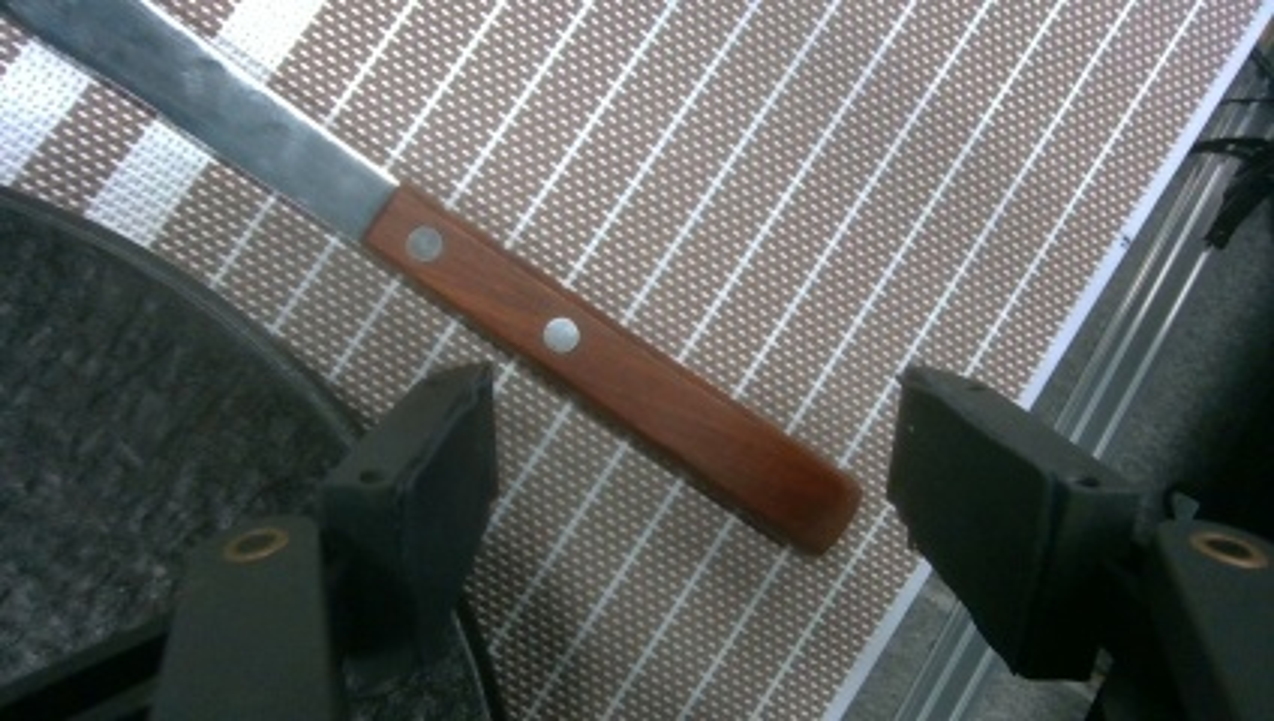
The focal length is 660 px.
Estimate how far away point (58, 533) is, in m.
0.10
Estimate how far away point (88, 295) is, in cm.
9.3
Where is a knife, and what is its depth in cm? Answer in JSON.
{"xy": [755, 470], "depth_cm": 11.7}
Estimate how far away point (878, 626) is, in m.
0.13
